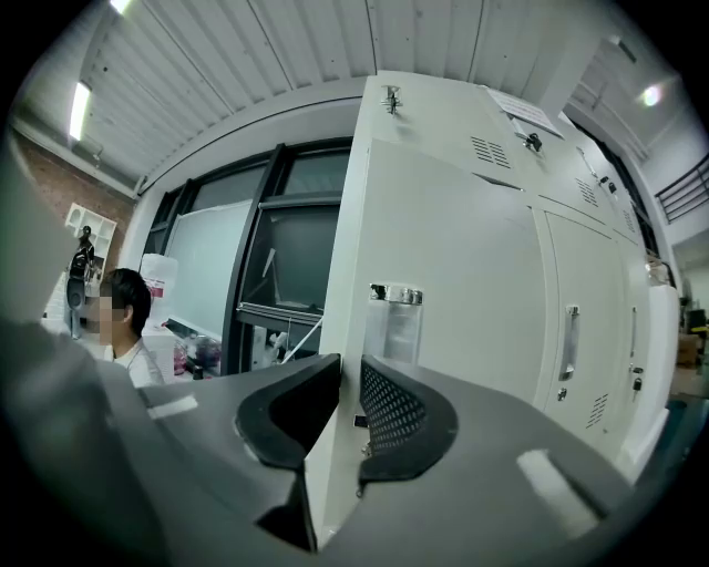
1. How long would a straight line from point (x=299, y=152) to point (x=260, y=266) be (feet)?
About 3.7 feet.
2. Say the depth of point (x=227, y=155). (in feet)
About 4.3 feet.
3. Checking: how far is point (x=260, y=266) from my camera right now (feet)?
About 3.9 feet.
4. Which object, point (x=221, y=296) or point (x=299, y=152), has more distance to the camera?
Point (x=299, y=152).
